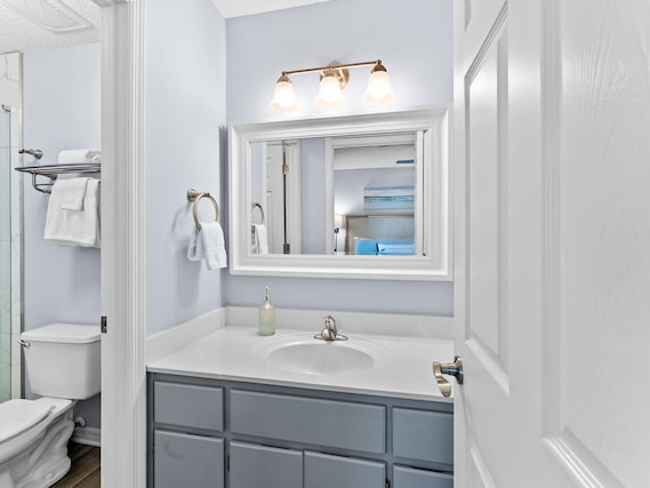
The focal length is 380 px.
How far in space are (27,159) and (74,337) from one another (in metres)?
1.04

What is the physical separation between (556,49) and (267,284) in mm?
1595

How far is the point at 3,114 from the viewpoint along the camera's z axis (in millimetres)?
2092

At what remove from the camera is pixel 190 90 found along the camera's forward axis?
157 cm

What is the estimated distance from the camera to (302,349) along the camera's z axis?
1.58 metres

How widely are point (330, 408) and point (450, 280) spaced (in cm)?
76

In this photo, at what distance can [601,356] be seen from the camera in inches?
11.9

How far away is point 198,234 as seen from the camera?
62.0 inches

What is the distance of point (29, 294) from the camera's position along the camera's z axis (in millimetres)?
2105

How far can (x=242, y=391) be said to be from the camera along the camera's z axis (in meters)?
1.24

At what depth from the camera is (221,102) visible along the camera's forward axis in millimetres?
1829

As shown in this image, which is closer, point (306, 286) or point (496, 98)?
point (496, 98)

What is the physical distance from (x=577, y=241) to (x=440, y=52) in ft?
5.02

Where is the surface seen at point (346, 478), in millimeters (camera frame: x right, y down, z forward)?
(65, 705, 1133)

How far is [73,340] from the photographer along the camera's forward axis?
185 centimetres

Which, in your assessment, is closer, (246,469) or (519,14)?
(519,14)

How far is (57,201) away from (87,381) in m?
0.92

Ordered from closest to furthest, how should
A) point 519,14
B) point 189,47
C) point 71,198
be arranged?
point 519,14
point 189,47
point 71,198

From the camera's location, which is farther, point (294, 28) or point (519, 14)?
point (294, 28)

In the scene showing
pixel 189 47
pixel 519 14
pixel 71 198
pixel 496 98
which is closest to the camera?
pixel 519 14

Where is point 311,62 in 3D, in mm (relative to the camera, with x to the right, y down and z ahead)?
(-64, -854, 1768)

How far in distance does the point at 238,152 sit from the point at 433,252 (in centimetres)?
104

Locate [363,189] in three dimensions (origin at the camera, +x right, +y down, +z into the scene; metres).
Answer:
(0.18, -0.25, 1.71)
